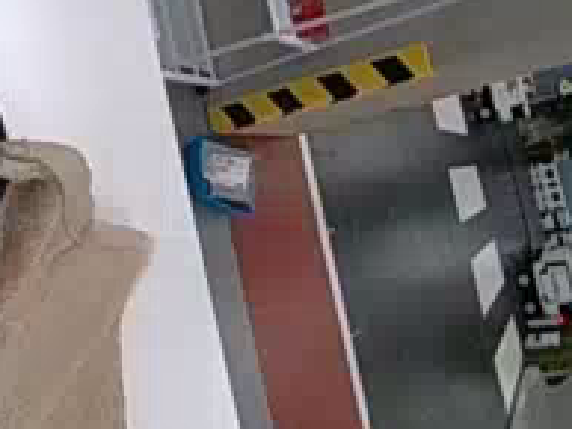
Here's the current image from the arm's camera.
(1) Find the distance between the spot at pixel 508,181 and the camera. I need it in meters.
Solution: 10.53 m.
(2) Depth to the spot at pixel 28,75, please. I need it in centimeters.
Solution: 43 cm.
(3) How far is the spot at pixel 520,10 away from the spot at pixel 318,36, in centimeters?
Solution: 58 cm.
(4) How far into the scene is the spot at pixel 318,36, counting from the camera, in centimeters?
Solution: 200 cm.
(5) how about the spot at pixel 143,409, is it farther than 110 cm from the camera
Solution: No.
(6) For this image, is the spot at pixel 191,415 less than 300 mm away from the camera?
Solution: No.
